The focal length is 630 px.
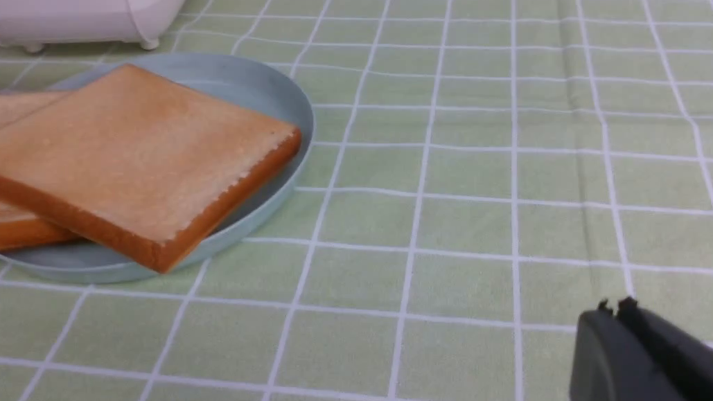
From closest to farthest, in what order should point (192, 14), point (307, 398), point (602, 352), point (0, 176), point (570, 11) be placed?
point (602, 352), point (307, 398), point (0, 176), point (570, 11), point (192, 14)

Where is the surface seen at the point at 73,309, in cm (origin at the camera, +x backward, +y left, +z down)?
(-28.5, 12.7, 4.9)

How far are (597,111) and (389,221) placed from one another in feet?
0.487

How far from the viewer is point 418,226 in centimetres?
30.6

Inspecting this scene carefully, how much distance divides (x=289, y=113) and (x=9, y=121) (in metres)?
0.149

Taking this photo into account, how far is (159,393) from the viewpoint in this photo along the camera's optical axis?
249 mm

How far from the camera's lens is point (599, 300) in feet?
0.866

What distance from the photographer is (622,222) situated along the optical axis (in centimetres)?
29.6

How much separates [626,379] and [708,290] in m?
0.210

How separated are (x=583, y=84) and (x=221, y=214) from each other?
23.6 centimetres

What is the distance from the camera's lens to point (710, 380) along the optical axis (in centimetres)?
8.3

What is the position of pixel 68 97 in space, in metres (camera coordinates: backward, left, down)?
(-0.326, 0.147, -0.052)

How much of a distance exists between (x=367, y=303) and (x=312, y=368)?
0.039 m

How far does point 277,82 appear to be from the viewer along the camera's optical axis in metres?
0.388

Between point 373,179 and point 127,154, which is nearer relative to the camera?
point 127,154

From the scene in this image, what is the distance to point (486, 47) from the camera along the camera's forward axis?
429 mm

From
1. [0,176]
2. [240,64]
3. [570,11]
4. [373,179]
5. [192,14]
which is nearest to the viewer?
[0,176]

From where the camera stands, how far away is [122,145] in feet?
0.991

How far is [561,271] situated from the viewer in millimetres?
277

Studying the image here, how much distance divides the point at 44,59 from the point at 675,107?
0.426m

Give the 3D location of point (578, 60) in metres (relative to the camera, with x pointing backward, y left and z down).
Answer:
(-0.407, -0.144, -0.091)

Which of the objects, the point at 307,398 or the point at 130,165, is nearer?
the point at 307,398
